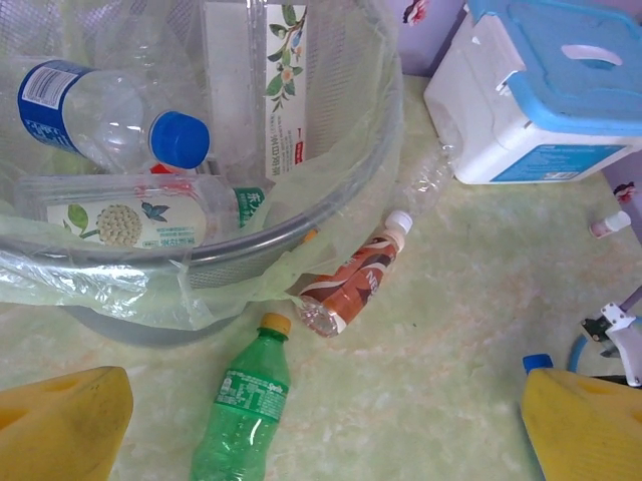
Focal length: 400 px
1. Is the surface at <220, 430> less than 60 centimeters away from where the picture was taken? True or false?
True
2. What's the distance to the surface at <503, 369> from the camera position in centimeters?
~48.9 centimeters
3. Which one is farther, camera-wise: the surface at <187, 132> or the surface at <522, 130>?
The surface at <522, 130>
